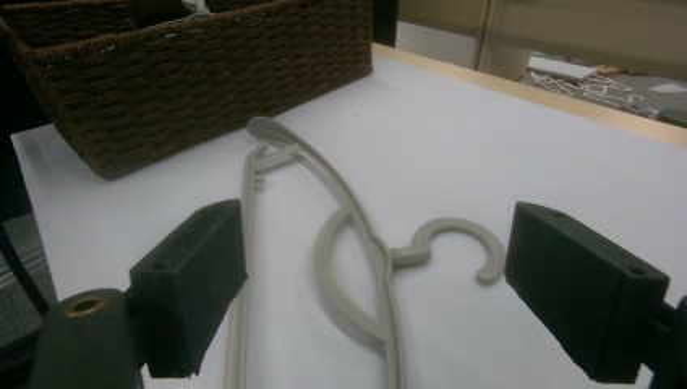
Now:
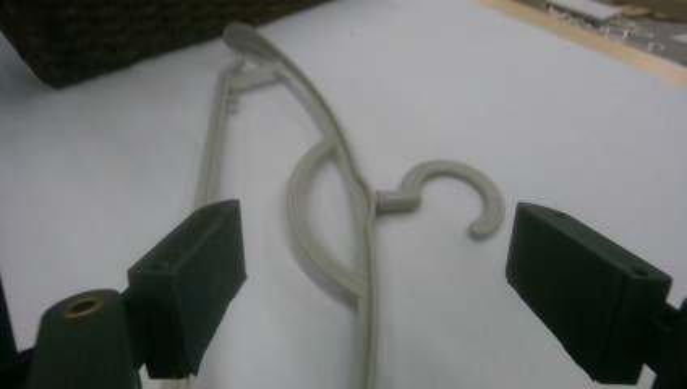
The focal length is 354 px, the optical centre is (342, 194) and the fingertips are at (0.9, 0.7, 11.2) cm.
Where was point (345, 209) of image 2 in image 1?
[366, 267]
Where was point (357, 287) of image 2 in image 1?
[383, 333]
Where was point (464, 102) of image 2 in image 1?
[460, 166]
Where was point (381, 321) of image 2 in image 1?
[408, 364]
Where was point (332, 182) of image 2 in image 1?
[352, 244]
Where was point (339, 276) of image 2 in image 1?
[366, 324]
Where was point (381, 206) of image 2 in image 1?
[397, 262]
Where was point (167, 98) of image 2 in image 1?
[203, 182]
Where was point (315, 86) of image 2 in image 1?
[327, 161]
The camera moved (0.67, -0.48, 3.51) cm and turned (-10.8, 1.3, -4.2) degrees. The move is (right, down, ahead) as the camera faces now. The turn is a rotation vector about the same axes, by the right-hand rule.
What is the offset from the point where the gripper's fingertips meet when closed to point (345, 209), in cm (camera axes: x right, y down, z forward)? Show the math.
Match in image 1: (366, 267)
Lens distortion: small, but the shift is too small to rely on once the turn is undone
Depth ~ 21.9 cm
Right of the camera = (x - centre x) * depth / focal length = (345 - 342) * 21.9 / 354 = 0.2 cm
Down from the camera = (y - centre y) * depth / focal length = (209 - 194) * 21.9 / 354 = 0.9 cm
Offset = (right, down, depth) - fingertips = (0.2, 0.9, 21.9) - (0.9, 0.7, 11.2) = (-0.7, 0.2, 10.7) cm
Would the fingertips close on that exact spot? no
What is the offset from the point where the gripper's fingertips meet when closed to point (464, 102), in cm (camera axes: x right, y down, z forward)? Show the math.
Match in image 1: (460, 166)
Lens distortion: small
Without the rotation = (460, 166) rotated by (10.8, -1.3, 4.2) degrees = (459, 106)
Parallax in x = 459 - 464 = -5 px, too small to triangulate
Depth ~ 29.5 cm
Right of the camera = (x - centre x) * depth / focal length = (464 - 342) * 29.5 / 354 = 10.2 cm
Down from the camera = (y - centre y) * depth / focal length = (102 - 194) * 29.5 / 354 = -7.7 cm
Offset = (right, down, depth) - fingertips = (10.2, -7.7, 29.5) - (0.9, 0.7, 11.2) = (9.3, -8.4, 18.3) cm
Would the fingertips close on that exact spot? no
